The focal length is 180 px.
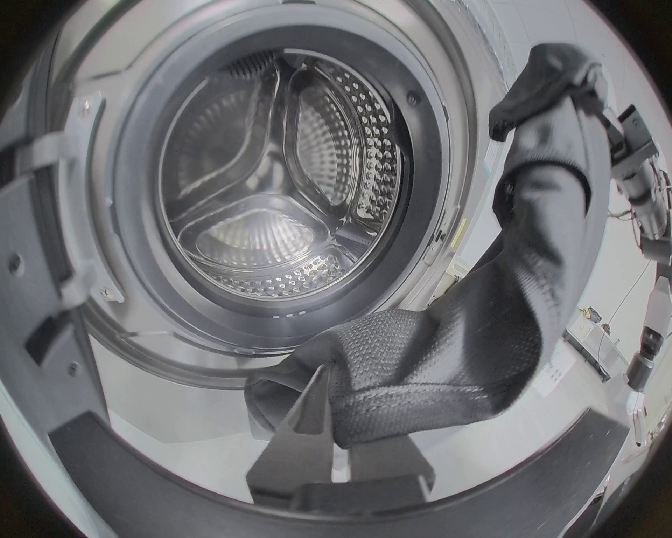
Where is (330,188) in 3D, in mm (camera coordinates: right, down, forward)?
(-12, -214, 457)

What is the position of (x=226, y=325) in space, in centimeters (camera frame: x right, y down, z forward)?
(-10.4, 5.4, 15.4)

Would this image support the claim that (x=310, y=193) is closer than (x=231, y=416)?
No

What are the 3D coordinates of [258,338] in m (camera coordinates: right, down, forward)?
(-0.082, 0.074, 0.179)

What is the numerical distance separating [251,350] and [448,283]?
1.834 ft

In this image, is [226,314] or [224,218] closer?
[226,314]

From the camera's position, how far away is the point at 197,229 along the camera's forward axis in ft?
1.095

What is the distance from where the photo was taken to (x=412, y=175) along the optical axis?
0.229 m

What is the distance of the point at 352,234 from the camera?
0.448 metres

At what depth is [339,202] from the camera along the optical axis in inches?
19.11

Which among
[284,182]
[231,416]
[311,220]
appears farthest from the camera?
[311,220]

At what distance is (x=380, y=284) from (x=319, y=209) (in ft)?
0.941

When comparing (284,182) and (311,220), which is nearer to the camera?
(284,182)

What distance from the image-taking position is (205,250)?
14.15 inches

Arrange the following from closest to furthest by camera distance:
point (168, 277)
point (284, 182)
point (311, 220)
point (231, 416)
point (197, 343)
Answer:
point (168, 277) < point (197, 343) < point (231, 416) < point (284, 182) < point (311, 220)

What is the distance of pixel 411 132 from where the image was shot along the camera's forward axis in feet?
0.577

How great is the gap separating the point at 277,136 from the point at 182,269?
0.319 metres

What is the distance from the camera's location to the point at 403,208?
0.264 metres

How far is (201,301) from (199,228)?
0.906 feet

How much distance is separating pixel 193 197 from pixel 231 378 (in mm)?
343

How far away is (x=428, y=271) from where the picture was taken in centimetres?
30.2

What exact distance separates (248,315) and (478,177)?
1.345ft

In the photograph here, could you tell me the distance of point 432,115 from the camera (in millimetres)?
134
